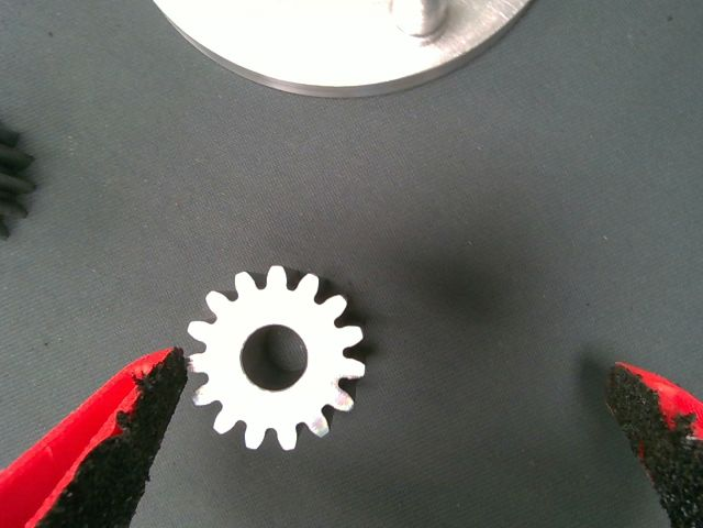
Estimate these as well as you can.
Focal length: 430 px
From the camera, how far is the spot at column 622, row 422?
3.6 inches.
What's the range from the camera to the spot at column 680, row 425?
2.9 inches.
Checking: how far is the spot at column 684, row 245 from my camera right now?
4.6 inches.
Range to the spot at column 169, row 266?
4.8 inches.
depth from camera for the spot at column 261, row 118
4.9 inches.
how far away is the spot at column 111, row 323 from the camera in this shot
4.8 inches.
What's the camera's distance to the spot at column 408, row 107?
4.9 inches.
